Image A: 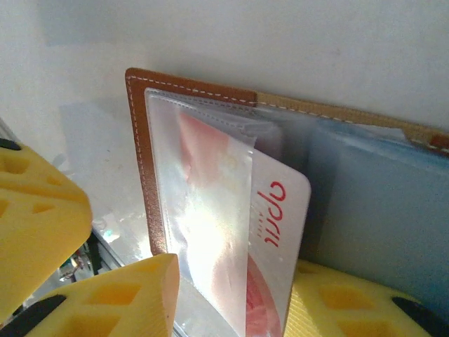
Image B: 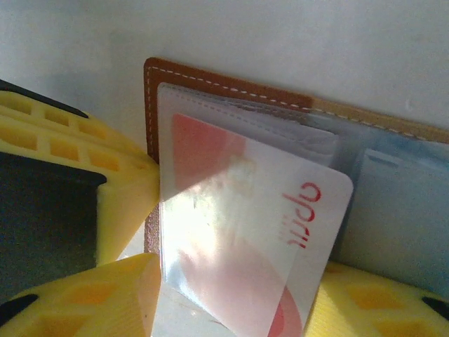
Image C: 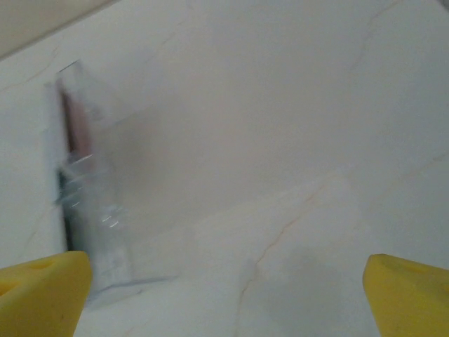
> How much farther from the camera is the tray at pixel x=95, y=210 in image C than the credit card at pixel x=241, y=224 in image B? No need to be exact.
20 cm
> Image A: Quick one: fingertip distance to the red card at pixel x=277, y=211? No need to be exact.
4 cm
